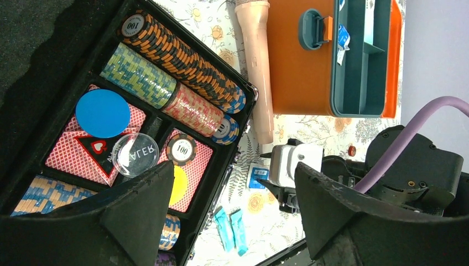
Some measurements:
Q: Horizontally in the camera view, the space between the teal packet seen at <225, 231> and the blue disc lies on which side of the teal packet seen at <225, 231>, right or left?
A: left
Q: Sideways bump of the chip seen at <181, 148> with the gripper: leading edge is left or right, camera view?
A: left
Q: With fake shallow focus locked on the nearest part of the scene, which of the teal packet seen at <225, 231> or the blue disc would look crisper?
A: the blue disc
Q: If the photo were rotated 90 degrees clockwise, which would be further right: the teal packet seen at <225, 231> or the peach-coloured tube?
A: the peach-coloured tube
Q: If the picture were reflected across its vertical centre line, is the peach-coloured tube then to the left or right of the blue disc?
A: left
